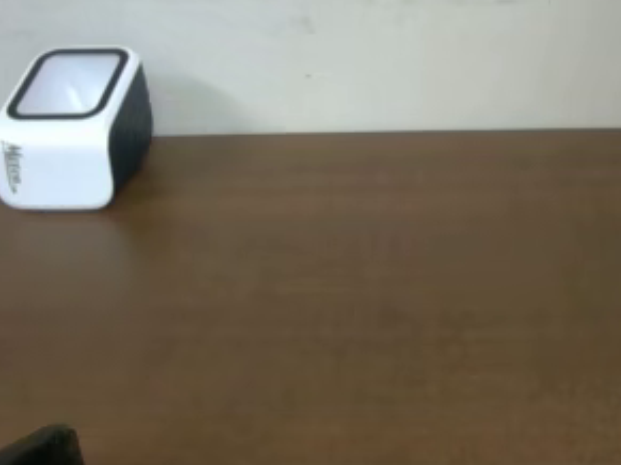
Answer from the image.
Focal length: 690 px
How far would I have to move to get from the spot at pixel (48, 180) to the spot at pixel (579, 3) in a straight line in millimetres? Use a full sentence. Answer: In the real scene, the spot at pixel (48, 180) and the spot at pixel (579, 3) are separated by 439 mm, point to point.
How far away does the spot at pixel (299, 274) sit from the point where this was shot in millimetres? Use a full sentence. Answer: In this image, the depth of the spot at pixel (299, 274) is roughly 442 mm.
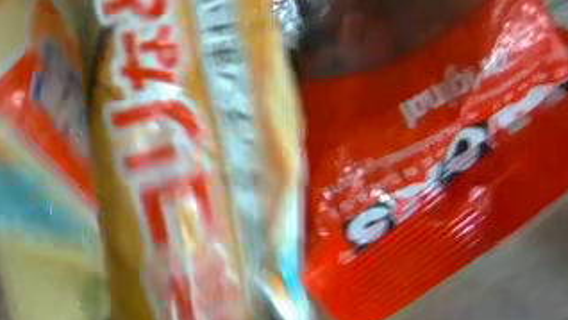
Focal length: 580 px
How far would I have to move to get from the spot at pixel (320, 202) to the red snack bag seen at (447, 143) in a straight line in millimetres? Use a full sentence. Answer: In the real scene, the spot at pixel (320, 202) and the red snack bag seen at (447, 143) are separated by 38 mm, point to point.
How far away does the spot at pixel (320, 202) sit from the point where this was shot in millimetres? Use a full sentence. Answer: In this image, the depth of the spot at pixel (320, 202) is roughly 167 mm.
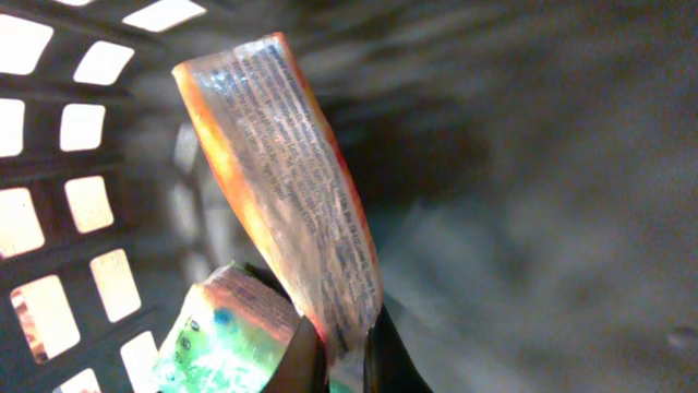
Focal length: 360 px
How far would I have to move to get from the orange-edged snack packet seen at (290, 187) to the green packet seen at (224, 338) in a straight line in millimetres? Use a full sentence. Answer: In the real scene, the orange-edged snack packet seen at (290, 187) and the green packet seen at (224, 338) are separated by 68 mm, point to point.
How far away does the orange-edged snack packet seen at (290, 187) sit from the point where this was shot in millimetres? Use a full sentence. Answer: In this image, the depth of the orange-edged snack packet seen at (290, 187) is roughly 78 mm.
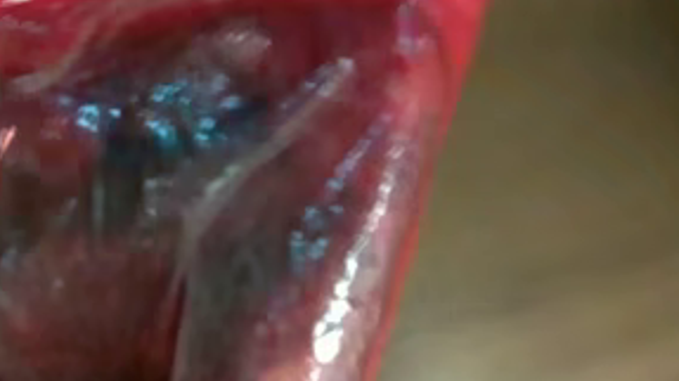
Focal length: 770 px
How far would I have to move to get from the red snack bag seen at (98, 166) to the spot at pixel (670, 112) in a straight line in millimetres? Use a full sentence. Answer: In the real scene, the red snack bag seen at (98, 166) and the spot at pixel (670, 112) are separated by 868 mm, point to point.
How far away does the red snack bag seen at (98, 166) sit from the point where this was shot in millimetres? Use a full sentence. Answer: In this image, the depth of the red snack bag seen at (98, 166) is roughly 111 mm.
